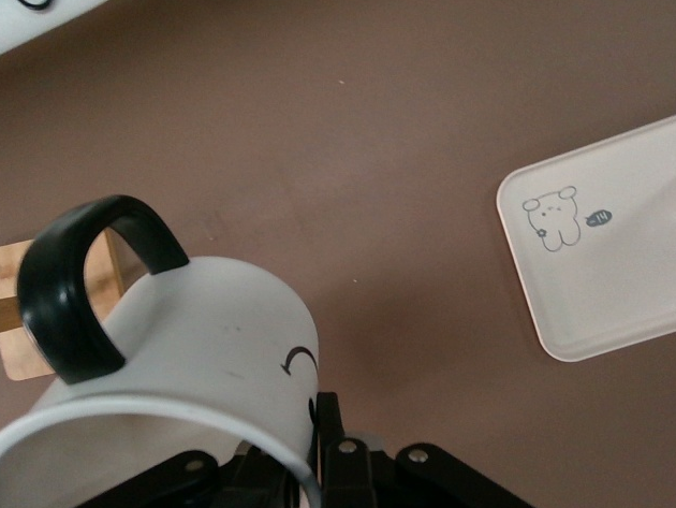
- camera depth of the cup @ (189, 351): 5in.
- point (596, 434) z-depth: 18in.
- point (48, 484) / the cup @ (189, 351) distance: 3in.
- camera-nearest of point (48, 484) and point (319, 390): Point (48, 484).
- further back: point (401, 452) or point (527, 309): Point (527, 309).
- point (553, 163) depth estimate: 18in.
